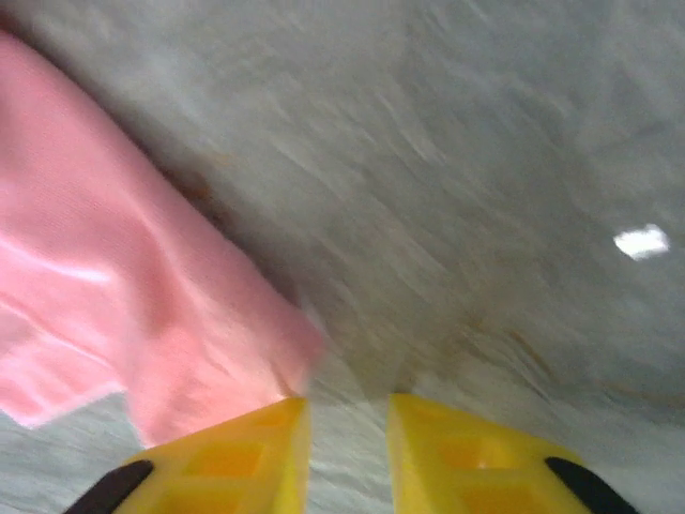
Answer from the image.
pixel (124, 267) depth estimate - 0.090 meters.
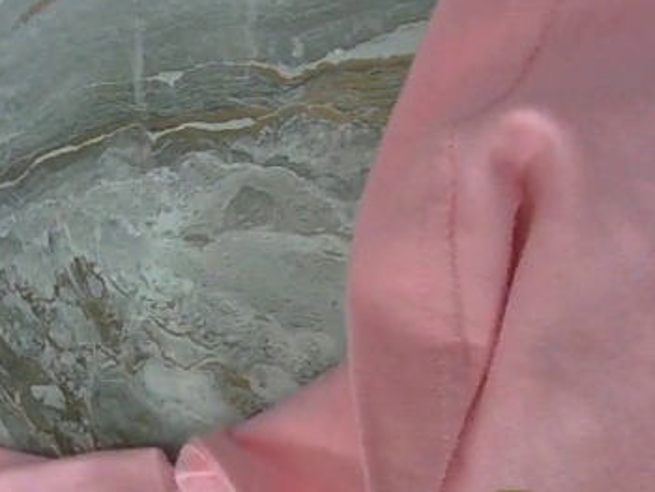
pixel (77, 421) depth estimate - 0.232 meters.
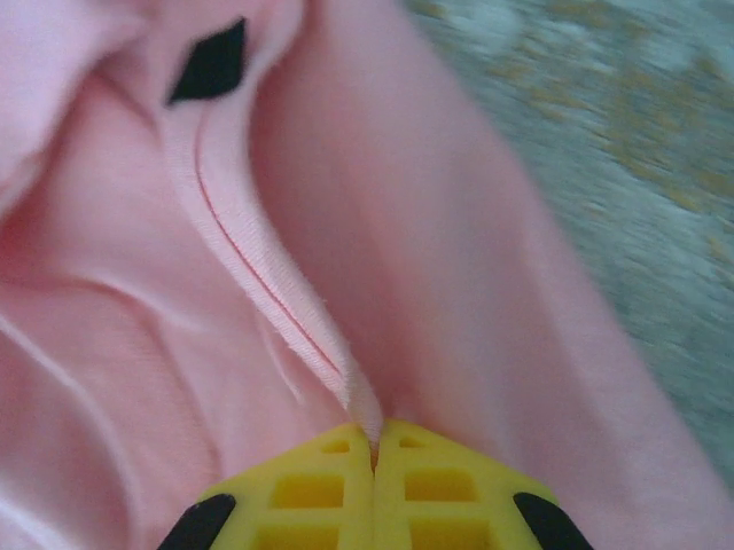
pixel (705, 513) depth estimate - 0.097 meters.
